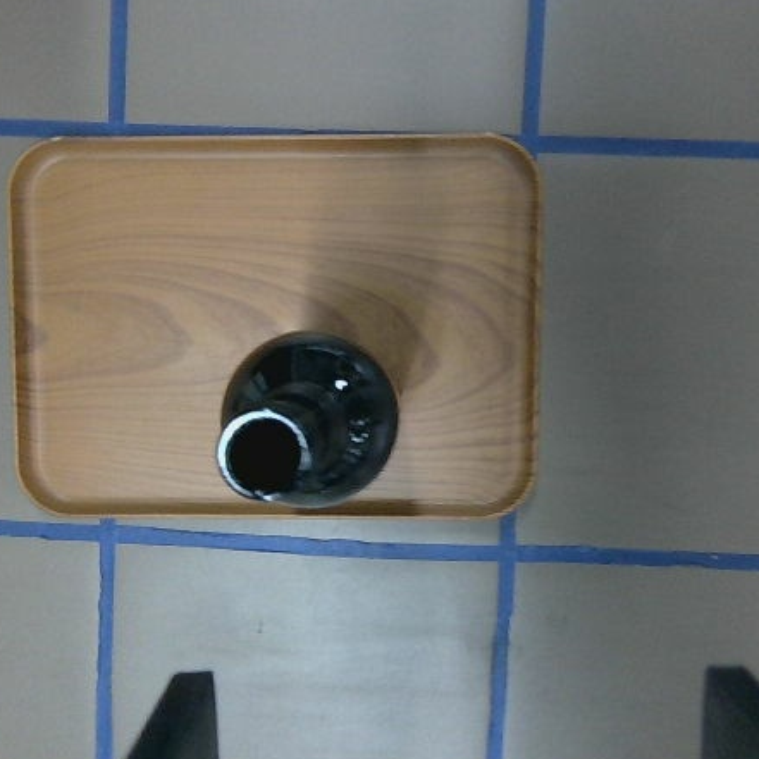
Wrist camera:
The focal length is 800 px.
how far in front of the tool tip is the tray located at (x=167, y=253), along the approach 0.325m
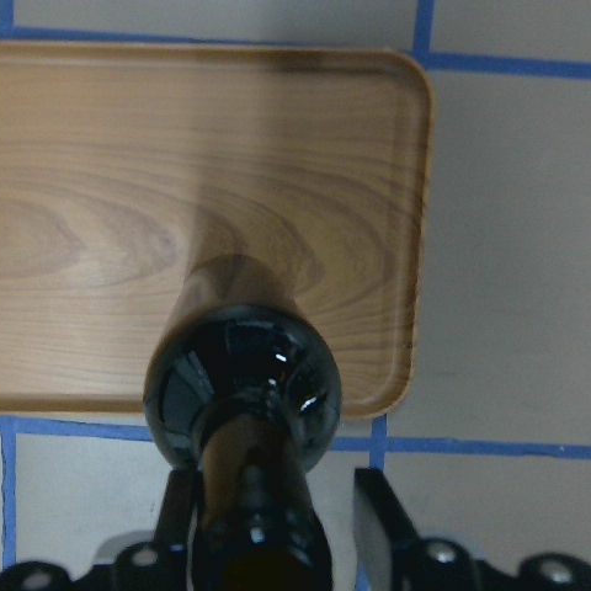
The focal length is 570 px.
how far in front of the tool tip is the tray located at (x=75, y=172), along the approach 0.193m
